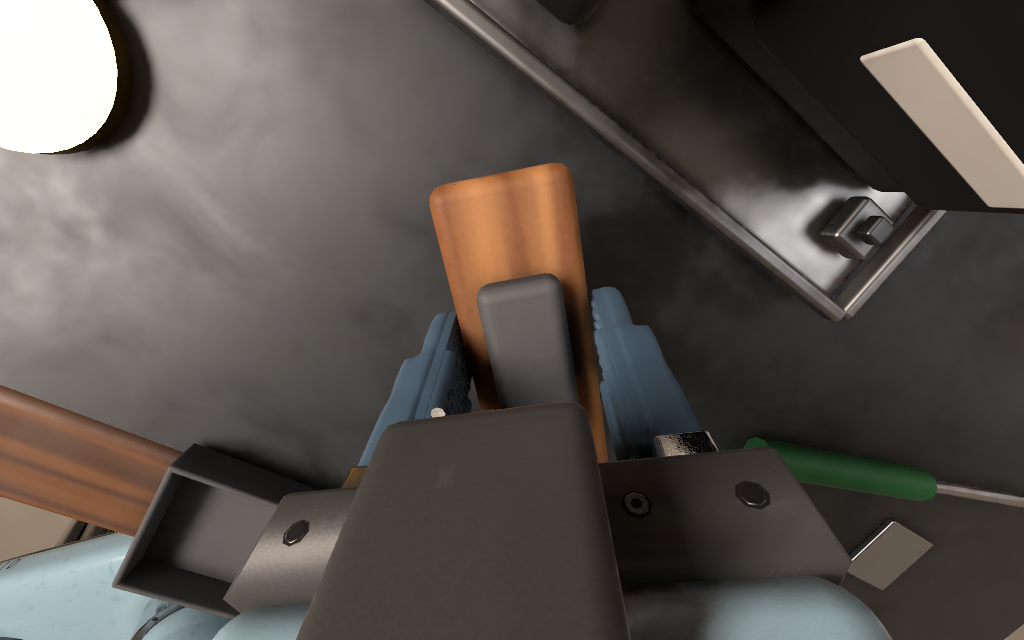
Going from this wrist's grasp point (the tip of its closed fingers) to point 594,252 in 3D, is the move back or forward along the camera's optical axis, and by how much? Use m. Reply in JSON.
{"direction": "forward", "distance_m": 0.066}

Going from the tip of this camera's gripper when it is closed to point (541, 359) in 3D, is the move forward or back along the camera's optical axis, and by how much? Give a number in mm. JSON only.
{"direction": "back", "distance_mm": 22}

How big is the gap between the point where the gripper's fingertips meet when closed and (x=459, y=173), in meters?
0.098

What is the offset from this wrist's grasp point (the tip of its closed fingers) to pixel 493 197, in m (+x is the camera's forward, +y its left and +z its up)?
(-0.032, 0.013, 0.044)

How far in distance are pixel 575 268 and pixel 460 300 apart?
0.043 metres

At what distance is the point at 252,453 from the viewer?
240mm

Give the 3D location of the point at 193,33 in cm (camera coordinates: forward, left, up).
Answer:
(17.1, 14.1, 12.7)

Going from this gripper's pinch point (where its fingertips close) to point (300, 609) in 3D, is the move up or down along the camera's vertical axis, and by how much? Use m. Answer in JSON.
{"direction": "down", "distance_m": 0.041}

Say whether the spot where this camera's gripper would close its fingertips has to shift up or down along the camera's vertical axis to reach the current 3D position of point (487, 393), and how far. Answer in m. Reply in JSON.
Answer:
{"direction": "down", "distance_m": 0.025}

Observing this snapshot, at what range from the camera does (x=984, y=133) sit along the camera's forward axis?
0.126 metres

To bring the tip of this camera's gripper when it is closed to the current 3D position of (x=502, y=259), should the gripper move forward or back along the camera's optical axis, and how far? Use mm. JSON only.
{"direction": "back", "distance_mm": 24}

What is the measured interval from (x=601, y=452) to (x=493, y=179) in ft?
0.386

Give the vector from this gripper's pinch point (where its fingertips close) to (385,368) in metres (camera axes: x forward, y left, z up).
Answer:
(0.074, 0.083, -0.026)

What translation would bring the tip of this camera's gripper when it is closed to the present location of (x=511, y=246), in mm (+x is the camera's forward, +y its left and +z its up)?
(-26, 7, 29)

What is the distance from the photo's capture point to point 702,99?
18.6 centimetres

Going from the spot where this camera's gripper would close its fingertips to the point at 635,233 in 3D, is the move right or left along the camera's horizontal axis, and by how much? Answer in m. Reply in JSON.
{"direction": "right", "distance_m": 0.065}

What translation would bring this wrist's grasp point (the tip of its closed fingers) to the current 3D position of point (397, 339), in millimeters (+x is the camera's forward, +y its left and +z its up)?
(69, 75, -8)

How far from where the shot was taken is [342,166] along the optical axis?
19.5 cm

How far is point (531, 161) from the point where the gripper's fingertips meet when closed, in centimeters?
9.9

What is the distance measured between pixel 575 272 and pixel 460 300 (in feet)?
0.139
